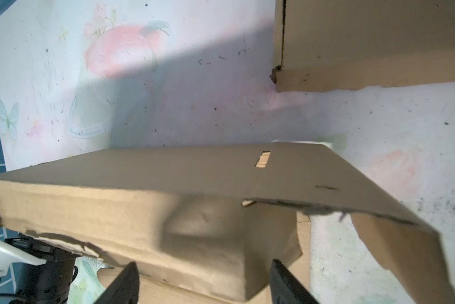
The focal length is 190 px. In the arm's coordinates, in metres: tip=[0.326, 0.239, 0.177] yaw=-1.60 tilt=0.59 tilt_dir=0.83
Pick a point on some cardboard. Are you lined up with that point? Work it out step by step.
Cardboard: at (354, 40)
Going straight down, the gripper lands at: (200, 269)
Offset right in the image: about 0.079 m
Offset up in the image: about 0.136 m
Image right, in the arm's axes = (cos(yaw), sin(yaw)) = (cos(-1.60), sin(-1.60)) = (-0.029, -1.000)
Image up, in the arm's axes = (-sin(yaw), cos(yaw)) = (1.000, -0.029)
Move = offset right * image right + offset up * image up = 0.079 * (-0.029, -1.000) + 0.136 * (1.000, -0.029) = (0.134, -0.083) m
Target = tip + move = (0.326, 0.239) + (0.134, -0.083) = (0.460, 0.156) m
Distance to move = sqrt(0.134^2 + (-0.083)^2) = 0.158 m
Lined up (within 0.02 m)? 0.158 >= 0.02, so no
